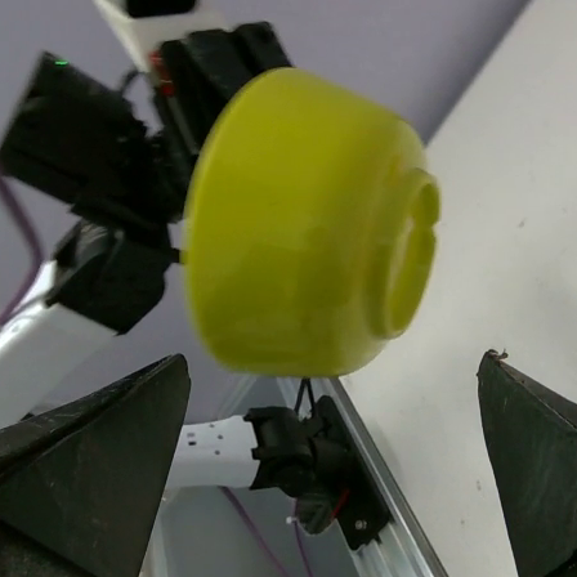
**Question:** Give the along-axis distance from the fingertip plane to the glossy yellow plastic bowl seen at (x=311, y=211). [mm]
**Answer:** 25 millimetres more.

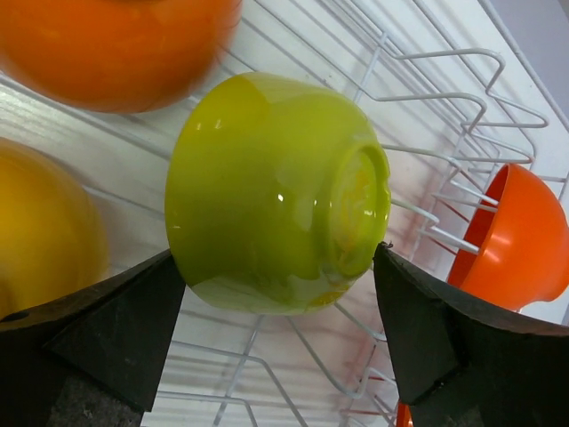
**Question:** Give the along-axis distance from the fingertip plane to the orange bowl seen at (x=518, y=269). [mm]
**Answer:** 25 millimetres more.

